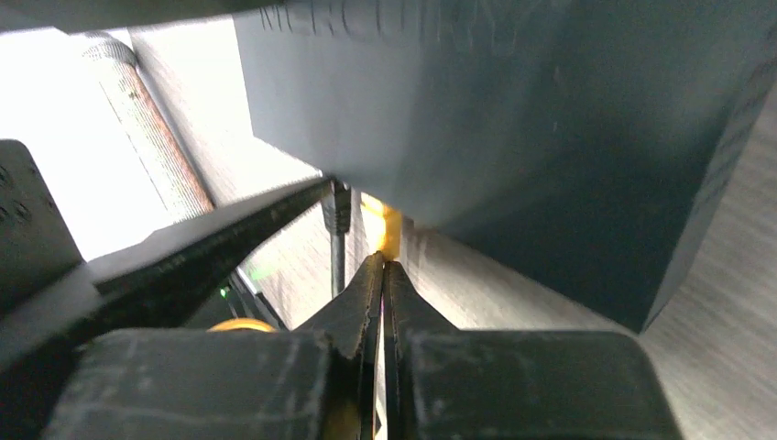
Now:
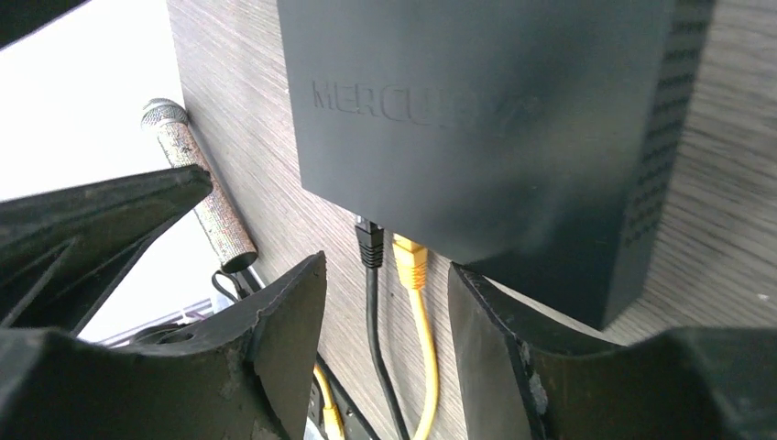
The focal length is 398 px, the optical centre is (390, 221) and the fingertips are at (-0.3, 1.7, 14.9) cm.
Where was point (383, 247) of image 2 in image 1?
[350, 211]
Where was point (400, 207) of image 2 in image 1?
[367, 155]
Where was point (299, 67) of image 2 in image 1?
out of view
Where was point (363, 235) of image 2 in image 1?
[326, 196]
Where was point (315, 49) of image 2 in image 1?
out of view
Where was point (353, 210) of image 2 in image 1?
[312, 165]
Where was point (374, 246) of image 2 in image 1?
[339, 208]
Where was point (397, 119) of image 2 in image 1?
[363, 38]
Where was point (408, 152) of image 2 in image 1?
[379, 84]
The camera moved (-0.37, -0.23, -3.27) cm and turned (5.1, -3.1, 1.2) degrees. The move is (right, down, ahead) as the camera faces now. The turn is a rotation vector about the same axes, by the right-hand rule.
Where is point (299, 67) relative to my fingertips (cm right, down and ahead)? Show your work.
Match in image 1: out of view, so can't triangulate
Depth by eye ~ 17.3 cm
Right of the camera = (x - centre x) * depth / focal length = (299 - 390) * 17.3 / 398 = -4.0 cm
Down from the camera = (y - centre y) * depth / focal length = (67 - 221) * 17.3 / 398 = -6.7 cm
Offset = (right, down, depth) - fingertips = (-4.0, -6.7, 17.3) - (-0.3, 1.7, 14.9) = (-3.7, -8.4, 2.4) cm
Is that point where the fingertips would close? no
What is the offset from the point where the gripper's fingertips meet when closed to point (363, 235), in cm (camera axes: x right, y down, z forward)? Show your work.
Match in image 1: (326, 196)
Lens distortion: small
Corrected for the turn = (326, 196) rotated by (-5.1, 3.1, -1.2) degrees = (348, 233)
Shift in x = 348 - 363 = -15 px
Pixels from centre = 348 - 390 = -42 px
Depth = (focal length * move right - pixels from centre * move ahead) / shift = (398 * (-0.37) - (-42) * (-3.27)) / (-15) = (-147.26 - 137.34) / (-15) = -284.6 / (-15) = 19.0 cm
Right of the camera = (x - centre x) * depth / focal length = (363 - 390) * 19.0 / 398 = -1.3 cm
Down from the camera = (y - centre y) * depth / focal length = (235 - 221) * 19.0 / 398 = 0.7 cm
Offset = (right, down, depth) - fingertips = (-1.3, 0.7, 19.0) - (-0.3, 1.7, 14.9) = (-1.0, -1.0, 4.1) cm
Is that point where the fingertips would close? no
